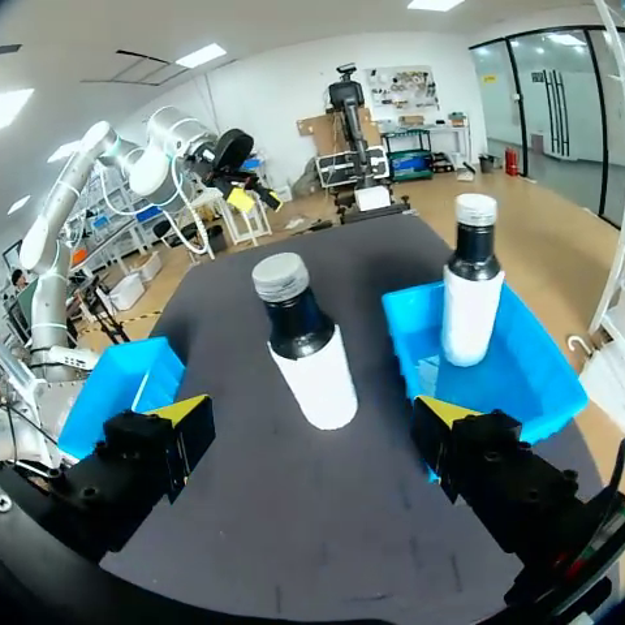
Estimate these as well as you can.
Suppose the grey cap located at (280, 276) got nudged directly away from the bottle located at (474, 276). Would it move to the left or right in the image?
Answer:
left
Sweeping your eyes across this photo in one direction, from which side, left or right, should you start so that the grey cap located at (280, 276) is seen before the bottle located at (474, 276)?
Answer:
left
